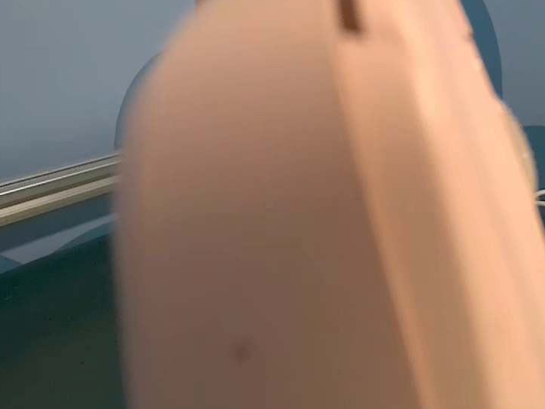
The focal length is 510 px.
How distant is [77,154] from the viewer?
0.61m

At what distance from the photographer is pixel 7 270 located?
57.4cm

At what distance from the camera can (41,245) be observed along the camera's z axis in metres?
0.59

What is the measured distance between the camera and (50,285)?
52.2cm

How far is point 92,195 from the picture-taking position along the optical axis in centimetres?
57.9

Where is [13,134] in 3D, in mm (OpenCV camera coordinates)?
(-236, -62, 568)

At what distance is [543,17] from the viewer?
23.46 inches

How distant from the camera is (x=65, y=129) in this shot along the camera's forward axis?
596 mm

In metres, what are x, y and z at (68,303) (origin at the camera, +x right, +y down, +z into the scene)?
(-0.167, 0.082, 0.497)

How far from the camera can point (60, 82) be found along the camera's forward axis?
0.58 meters

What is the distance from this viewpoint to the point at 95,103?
0.60 meters
